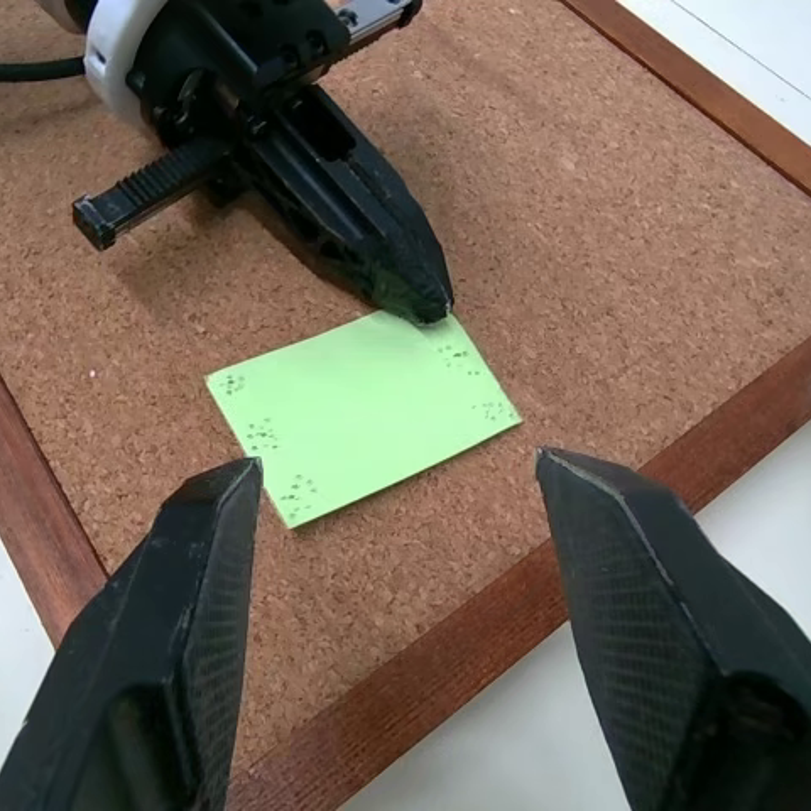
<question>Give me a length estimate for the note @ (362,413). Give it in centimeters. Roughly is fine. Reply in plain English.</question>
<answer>In the real world, the longest dimension of the note @ (362,413) is about 7 cm.</answer>
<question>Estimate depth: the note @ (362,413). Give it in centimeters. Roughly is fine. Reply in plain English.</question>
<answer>The picture puts the note @ (362,413) at a depth of 19 cm.</answer>
